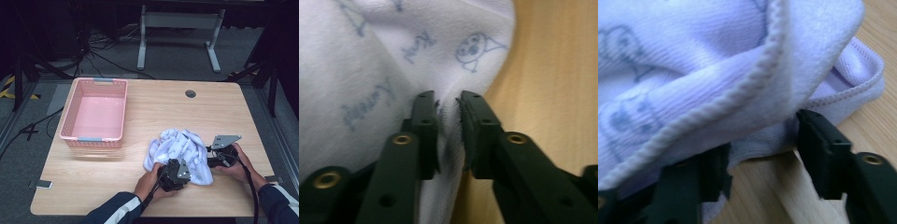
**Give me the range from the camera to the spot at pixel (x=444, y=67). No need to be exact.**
The spot at pixel (x=444, y=67) sits about 0.12 m away.

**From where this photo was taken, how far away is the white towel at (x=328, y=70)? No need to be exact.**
0.09 m from the camera.

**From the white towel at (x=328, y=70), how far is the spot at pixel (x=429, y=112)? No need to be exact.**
They're about 0.05 m apart.

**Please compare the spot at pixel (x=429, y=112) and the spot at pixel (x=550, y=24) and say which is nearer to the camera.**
I'd say the spot at pixel (x=429, y=112).

